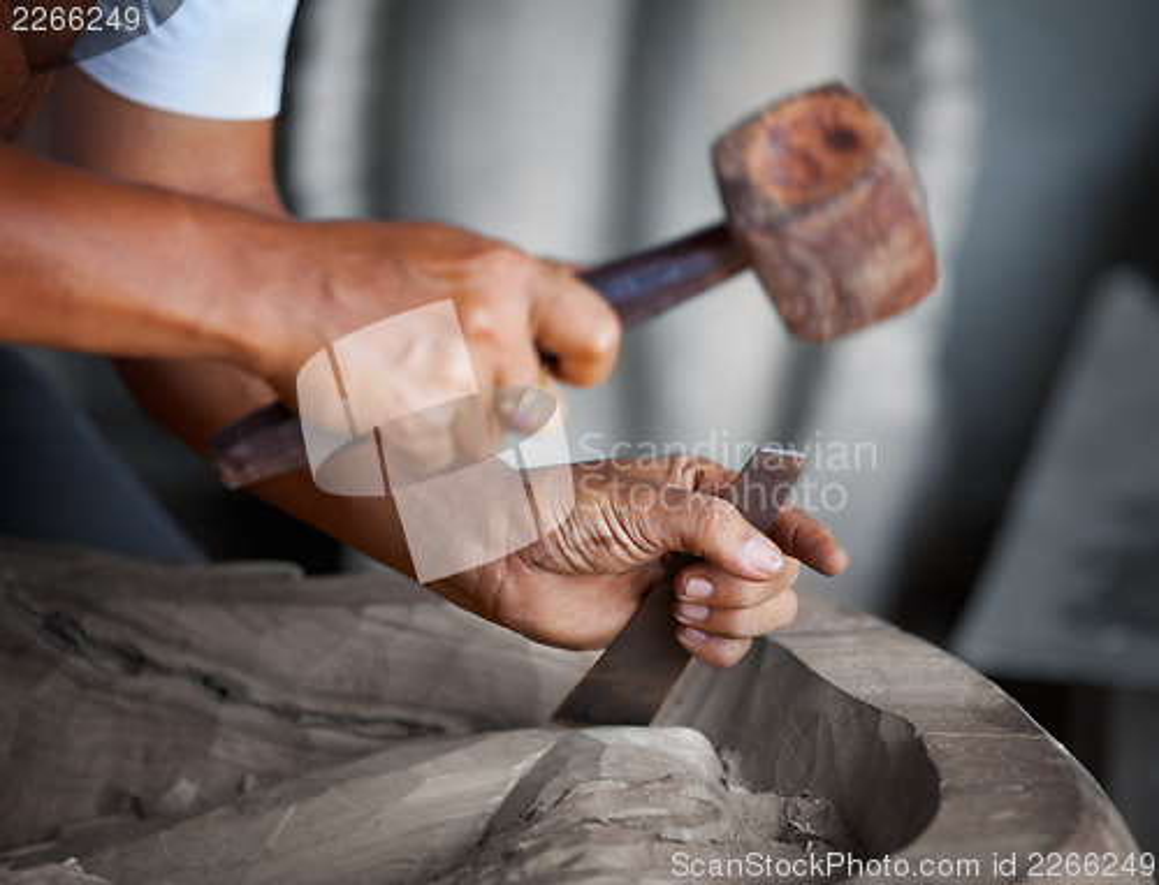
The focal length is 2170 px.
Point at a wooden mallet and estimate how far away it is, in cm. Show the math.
Pixel: (780, 230)
Opposite edges: (216, 459), (912, 174)
Size in pixels = sqrt((912 - 216)^2 + (459 - 174)^2) = 752 px
Physical size ≈ 27.8 cm
Depth = focal length * physical size / size in pixels = 2170 * 27.8 / 752 = 80.2 cm
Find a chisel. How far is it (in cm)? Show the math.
Pixel: (654, 624)
Opposite edges: (587, 726), (789, 450)
Size in pixels = sqrt((789 - 587)^2 + (726 - 450)^2) = 342 px
Physical size ≈ 13.8 cm
Depth = focal length * physical size / size in pixels = 2170 * 13.8 / 342 = 87.6 cm
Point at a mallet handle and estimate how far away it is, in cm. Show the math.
Pixel: (613, 279)
Opposite edges: (214, 464), (733, 246)
Size in pixels = sqrt((733 - 214)^2 + (464 - 246)^2) = 563 px
Physical size ≈ 20.7 cm
Depth = focal length * physical size / size in pixels = 2170 * 20.7 / 563 = 79.8 cm
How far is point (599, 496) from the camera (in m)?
0.85
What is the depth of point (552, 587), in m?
0.88
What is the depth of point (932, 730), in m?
0.80
